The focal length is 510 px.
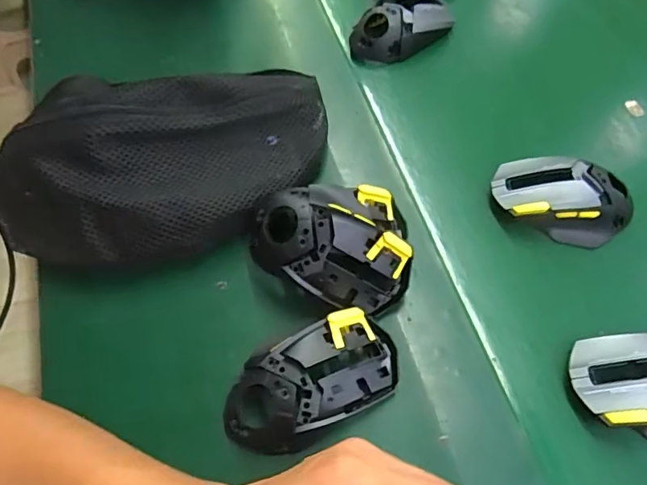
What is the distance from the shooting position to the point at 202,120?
0.400 metres

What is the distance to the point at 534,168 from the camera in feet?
1.369

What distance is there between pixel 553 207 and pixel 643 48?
63.0cm

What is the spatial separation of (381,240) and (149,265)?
17.3 centimetres

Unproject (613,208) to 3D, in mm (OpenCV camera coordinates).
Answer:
(233, -27, 400)

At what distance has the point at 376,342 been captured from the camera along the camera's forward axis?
1.153 ft

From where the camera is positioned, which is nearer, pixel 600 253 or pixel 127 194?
pixel 127 194

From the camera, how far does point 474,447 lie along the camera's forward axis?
330 mm

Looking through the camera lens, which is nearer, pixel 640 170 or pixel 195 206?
pixel 195 206

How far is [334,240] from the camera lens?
1.142 ft

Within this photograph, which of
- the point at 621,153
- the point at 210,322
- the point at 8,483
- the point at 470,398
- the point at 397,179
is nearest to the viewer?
the point at 8,483

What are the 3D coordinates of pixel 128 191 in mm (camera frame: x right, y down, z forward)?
(-140, -36, 379)

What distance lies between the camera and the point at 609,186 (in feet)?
1.312

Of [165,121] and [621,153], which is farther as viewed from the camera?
[621,153]

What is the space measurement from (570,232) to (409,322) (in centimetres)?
15.8

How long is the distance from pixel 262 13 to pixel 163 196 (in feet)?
0.925

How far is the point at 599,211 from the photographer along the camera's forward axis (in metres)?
0.396

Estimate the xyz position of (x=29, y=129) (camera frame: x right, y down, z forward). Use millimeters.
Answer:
(-211, -81, 382)

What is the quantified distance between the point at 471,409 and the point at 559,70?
815 millimetres

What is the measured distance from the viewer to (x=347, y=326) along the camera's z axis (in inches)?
13.92

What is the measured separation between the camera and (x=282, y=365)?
33.7cm

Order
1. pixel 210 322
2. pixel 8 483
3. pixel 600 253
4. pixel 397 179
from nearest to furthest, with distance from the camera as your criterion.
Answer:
pixel 8 483 → pixel 210 322 → pixel 397 179 → pixel 600 253

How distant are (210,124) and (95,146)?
3.26 inches
